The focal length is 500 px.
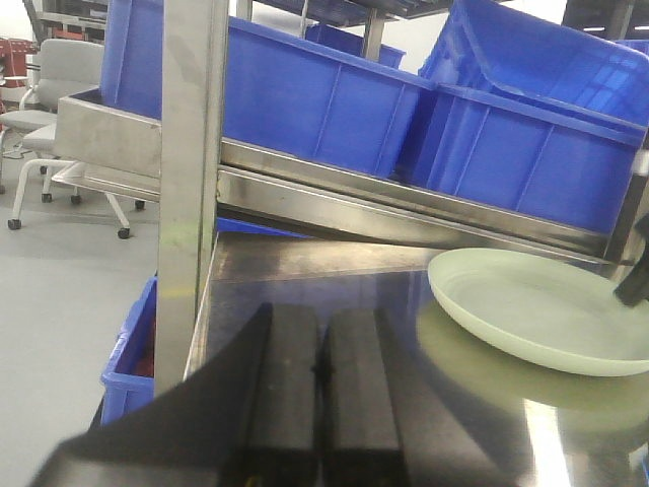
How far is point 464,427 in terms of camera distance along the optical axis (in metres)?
0.462

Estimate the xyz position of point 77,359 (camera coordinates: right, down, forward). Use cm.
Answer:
(-118.2, 69.5, 253.9)

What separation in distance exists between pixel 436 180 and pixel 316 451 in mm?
687

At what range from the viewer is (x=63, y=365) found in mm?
2463

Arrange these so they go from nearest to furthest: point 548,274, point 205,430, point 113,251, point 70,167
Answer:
point 205,430 → point 548,274 → point 70,167 → point 113,251

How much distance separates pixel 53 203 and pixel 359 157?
4.436 meters

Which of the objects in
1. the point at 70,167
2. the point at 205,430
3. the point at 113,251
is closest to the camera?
the point at 205,430

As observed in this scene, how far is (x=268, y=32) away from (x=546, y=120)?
421mm

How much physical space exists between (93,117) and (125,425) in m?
0.587

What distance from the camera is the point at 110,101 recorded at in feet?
2.621

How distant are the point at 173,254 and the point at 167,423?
1.770ft

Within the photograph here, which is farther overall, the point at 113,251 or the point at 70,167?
the point at 113,251

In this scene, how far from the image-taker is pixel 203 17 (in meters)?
0.522

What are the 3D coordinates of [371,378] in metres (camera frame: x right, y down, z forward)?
(0.010, 0.027, 0.087)

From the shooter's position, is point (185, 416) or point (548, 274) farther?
point (548, 274)

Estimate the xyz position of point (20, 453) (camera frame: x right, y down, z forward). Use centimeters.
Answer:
(-116.2, 92.2, 200.6)

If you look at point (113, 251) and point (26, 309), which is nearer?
point (26, 309)

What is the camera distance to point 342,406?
0.262ft

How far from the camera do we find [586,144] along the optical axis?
713 mm

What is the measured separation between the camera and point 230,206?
24.93 inches

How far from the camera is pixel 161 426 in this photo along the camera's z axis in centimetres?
6.7

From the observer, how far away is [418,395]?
0.083m

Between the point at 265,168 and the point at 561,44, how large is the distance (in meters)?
0.658
